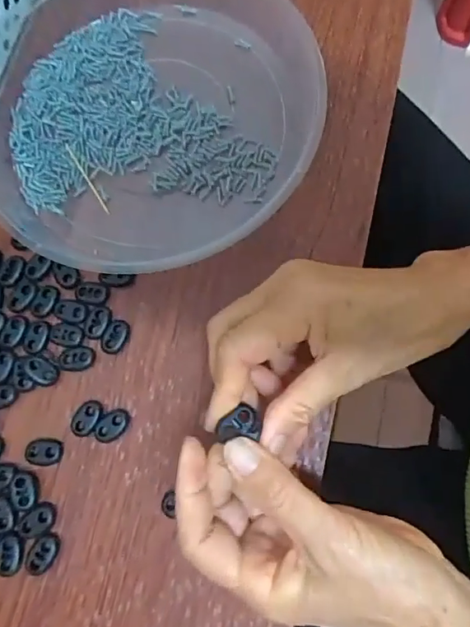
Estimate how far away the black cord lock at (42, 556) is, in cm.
28.6
